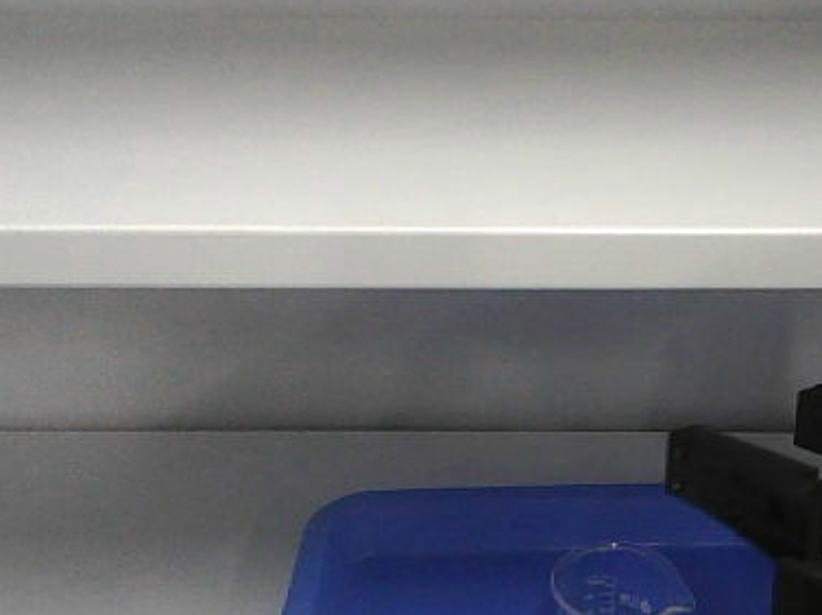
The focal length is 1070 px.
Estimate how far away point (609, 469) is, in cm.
70.2
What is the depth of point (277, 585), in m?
0.594
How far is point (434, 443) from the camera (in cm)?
73.0
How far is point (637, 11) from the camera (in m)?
0.635
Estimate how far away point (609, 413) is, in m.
0.754
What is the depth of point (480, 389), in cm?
74.6
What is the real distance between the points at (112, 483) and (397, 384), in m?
0.194
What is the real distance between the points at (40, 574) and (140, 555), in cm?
5.3
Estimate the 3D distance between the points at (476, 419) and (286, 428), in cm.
13.1
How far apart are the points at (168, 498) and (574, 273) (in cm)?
45.0
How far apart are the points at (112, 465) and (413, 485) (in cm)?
20.4
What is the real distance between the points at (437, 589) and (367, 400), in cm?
19.7
